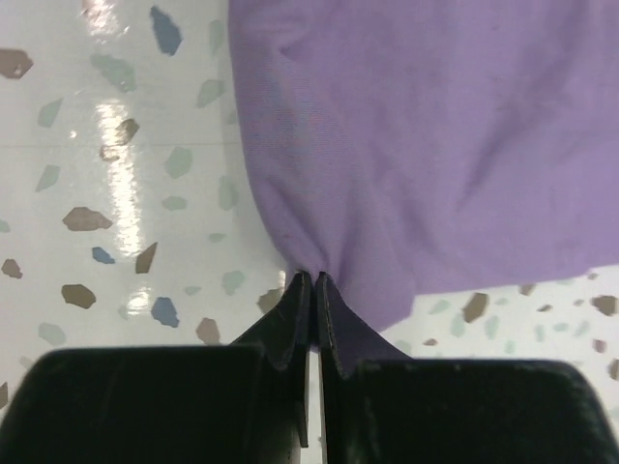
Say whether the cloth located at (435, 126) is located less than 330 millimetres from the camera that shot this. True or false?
true
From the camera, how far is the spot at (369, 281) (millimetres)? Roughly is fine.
approx. 200 millimetres
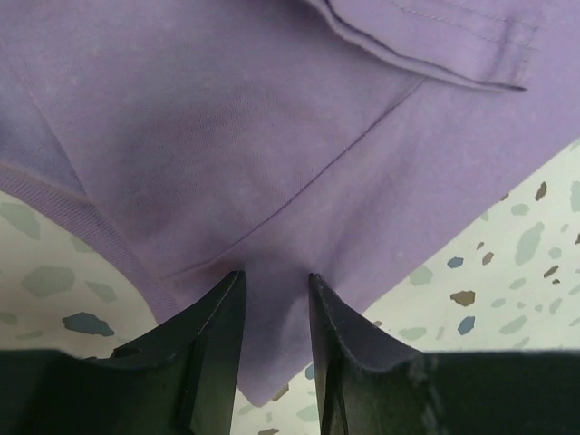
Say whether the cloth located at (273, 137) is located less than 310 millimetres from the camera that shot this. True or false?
true
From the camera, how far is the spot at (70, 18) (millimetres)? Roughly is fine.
approx. 104 millimetres
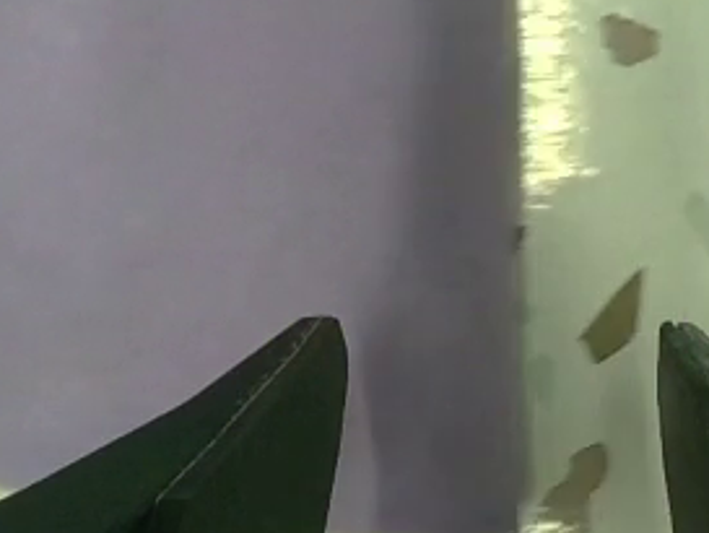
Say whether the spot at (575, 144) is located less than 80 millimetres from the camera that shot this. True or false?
false
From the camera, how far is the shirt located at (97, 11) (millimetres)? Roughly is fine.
approx. 209 millimetres
